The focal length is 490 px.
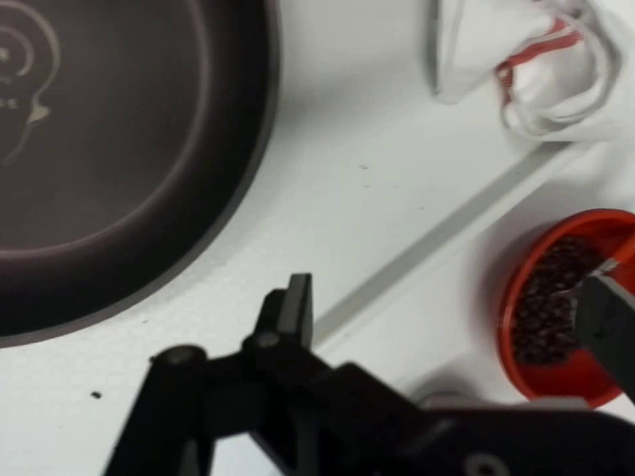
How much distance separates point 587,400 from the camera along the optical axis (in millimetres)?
371

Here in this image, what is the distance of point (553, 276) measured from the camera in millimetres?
381

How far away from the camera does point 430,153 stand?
0.366 meters

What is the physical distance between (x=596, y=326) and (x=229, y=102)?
24.7 centimetres

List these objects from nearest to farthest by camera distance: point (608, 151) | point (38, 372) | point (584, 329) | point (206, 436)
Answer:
point (206, 436), point (584, 329), point (38, 372), point (608, 151)

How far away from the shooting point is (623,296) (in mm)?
133

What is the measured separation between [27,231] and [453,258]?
11.69 inches

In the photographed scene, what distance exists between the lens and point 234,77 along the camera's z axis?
1.010 feet

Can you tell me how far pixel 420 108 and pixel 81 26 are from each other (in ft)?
0.737

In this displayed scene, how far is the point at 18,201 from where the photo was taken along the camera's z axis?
0.306 meters

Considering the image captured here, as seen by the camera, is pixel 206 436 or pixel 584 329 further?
pixel 584 329

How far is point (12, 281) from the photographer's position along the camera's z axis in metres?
0.303

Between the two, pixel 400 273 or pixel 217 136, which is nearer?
pixel 217 136

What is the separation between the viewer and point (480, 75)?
0.324m

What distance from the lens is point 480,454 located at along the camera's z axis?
0.240 ft

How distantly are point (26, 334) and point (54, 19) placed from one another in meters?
0.178

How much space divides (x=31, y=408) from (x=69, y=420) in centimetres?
2.4

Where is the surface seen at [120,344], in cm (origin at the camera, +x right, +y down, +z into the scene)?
(-13.2, 7.2, 33.7)

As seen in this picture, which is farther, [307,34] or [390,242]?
[390,242]

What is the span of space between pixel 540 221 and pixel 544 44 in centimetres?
14.9

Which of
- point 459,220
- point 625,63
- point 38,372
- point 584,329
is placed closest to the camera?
point 584,329

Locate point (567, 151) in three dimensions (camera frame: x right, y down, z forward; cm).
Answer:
(19.7, -6.9, 37.0)

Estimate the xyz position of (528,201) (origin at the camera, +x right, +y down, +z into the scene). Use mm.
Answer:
(176, -30, 393)
